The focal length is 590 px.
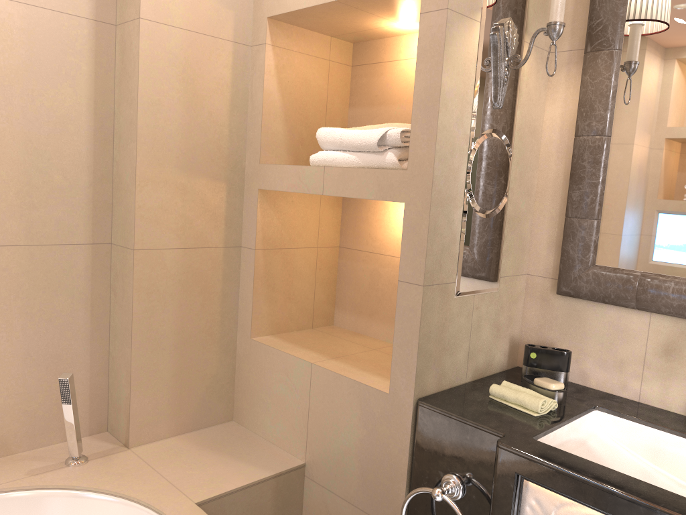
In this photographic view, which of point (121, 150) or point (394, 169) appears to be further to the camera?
point (121, 150)

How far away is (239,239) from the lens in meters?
1.95

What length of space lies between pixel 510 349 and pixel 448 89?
80 cm

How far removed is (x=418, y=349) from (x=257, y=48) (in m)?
1.07

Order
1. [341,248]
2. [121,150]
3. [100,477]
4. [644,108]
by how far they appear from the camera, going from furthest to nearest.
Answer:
1. [341,248]
2. [121,150]
3. [100,477]
4. [644,108]

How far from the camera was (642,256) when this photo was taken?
152cm

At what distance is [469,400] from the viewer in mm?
1476

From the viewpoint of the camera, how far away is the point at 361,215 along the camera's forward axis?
2.08 metres

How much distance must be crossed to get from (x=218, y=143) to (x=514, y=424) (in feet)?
3.87

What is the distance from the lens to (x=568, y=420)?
1398mm

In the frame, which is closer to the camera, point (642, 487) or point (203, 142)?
point (642, 487)

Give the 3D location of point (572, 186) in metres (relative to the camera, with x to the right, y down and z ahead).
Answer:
(0.63, -0.20, 1.63)

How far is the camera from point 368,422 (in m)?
1.57

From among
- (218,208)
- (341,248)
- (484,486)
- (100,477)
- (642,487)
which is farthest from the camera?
(341,248)

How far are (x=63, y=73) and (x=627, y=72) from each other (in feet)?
4.96

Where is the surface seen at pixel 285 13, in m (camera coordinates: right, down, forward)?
(-0.17, -0.72, 1.77)

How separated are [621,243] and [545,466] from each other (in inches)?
26.7

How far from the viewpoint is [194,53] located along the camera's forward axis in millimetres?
1751

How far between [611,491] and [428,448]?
46 cm

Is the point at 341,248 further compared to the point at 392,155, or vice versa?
the point at 341,248

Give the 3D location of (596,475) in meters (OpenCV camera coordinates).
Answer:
(0.48, 0.41, 1.12)

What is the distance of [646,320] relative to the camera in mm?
1537

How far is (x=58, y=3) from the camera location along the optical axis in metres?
1.62
